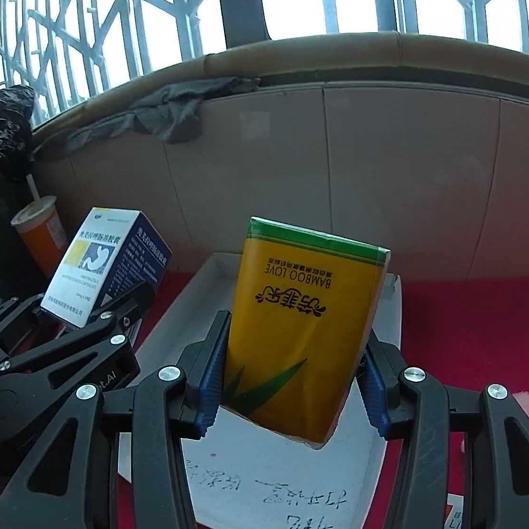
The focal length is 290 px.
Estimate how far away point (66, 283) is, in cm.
13.4
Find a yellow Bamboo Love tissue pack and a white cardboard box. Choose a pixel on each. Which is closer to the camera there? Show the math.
Yellow Bamboo Love tissue pack: pixel (307, 294), depth ≈ 8.9 cm
White cardboard box: pixel (251, 478), depth ≈ 18.9 cm
Comparison: 8.9 < 18.9
Closer to the camera: yellow Bamboo Love tissue pack
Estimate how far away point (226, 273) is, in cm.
40.6
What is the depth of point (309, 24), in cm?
39.5
